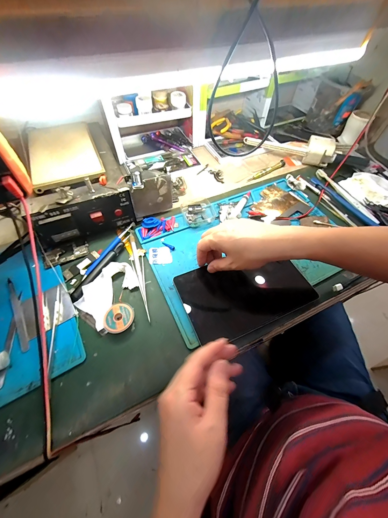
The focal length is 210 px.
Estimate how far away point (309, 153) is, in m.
0.538
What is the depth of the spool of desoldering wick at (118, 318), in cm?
31.8
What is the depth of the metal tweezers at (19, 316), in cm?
32.1
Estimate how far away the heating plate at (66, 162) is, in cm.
38.3
